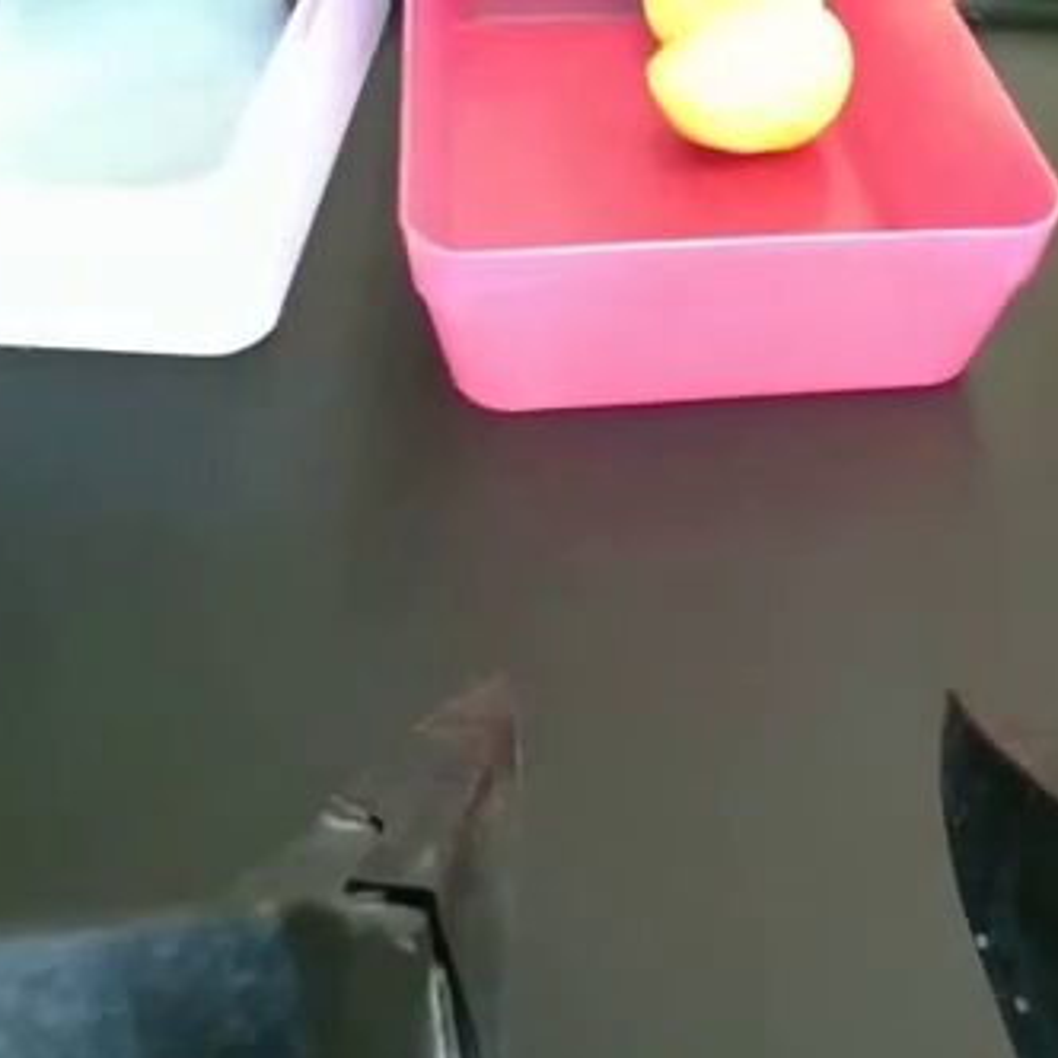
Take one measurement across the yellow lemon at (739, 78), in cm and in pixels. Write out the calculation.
Physical size ≈ 7.7 cm
Endpoints: (648, 78), (852, 78)
Apparent size = 852 − 648 = 204 px
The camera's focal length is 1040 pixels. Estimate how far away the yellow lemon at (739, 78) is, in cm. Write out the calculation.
Distance from the camera = focal length × physical size ÷ apparent size = 1040 × 7.7 ÷ 204 = 39.3 cm
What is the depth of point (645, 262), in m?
0.282
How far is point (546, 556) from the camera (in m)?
0.300
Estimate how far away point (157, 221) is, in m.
0.292
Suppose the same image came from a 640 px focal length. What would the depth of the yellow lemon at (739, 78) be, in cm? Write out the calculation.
Distance from the camera = focal length × physical size ÷ apparent size = 640 × 7.7 ÷ 204 = 24.2 cm
